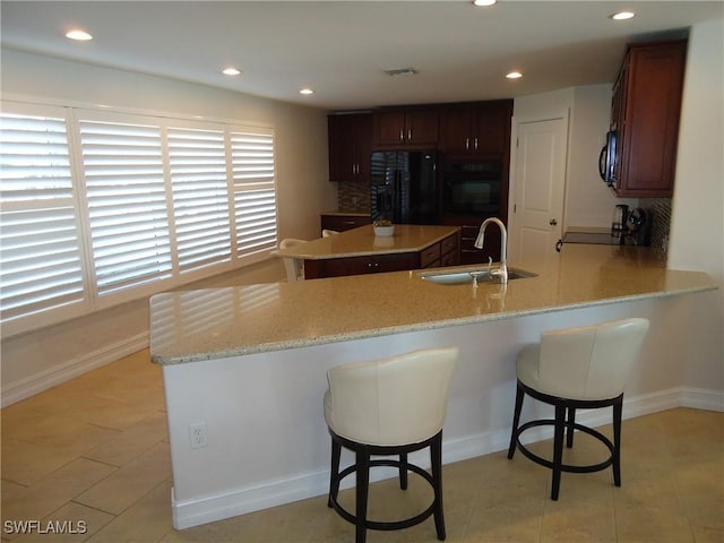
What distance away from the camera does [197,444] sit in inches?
85.0

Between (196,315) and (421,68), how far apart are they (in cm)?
270

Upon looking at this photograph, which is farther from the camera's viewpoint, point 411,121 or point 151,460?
point 411,121

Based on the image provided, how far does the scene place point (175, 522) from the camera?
219 cm

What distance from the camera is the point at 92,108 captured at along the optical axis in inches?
147

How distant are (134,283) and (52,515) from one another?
7.10 ft

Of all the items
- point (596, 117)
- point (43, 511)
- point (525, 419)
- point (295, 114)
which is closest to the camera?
point (43, 511)

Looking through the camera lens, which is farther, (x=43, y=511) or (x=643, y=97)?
(x=643, y=97)

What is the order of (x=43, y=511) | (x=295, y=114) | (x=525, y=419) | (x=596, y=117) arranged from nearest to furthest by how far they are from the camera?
(x=43, y=511), (x=525, y=419), (x=596, y=117), (x=295, y=114)

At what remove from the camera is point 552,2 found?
7.95 feet

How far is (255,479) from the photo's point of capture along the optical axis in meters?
2.29

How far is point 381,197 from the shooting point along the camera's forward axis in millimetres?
6121

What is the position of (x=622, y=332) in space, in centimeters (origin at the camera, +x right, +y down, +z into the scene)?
(110, 25, 214)

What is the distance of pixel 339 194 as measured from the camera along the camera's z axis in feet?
24.0

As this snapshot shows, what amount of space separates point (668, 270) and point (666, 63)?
4.04ft

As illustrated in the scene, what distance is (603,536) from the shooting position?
2090 millimetres

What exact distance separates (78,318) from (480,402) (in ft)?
9.72

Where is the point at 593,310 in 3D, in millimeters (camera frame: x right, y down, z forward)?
(1286, 217, 2832)

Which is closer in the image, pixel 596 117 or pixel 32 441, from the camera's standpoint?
pixel 32 441

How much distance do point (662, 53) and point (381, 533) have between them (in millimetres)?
3067

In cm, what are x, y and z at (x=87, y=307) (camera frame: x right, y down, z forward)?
(-204, 26, 378)

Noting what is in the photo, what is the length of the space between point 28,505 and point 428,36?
10.5ft

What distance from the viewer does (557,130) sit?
5305 mm
